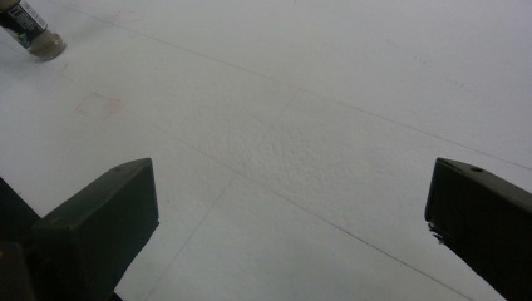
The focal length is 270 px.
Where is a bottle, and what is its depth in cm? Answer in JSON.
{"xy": [23, 21], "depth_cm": 28.7}
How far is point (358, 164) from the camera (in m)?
0.192
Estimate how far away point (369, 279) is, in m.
0.155
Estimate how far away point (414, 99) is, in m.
0.213
